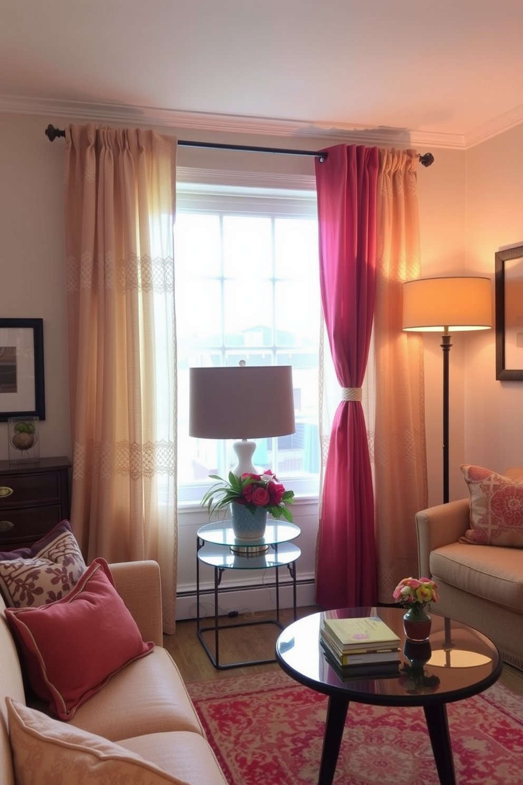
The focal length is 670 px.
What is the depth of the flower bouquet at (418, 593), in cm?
219.9
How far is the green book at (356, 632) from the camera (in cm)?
218.8
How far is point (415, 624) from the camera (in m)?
2.21
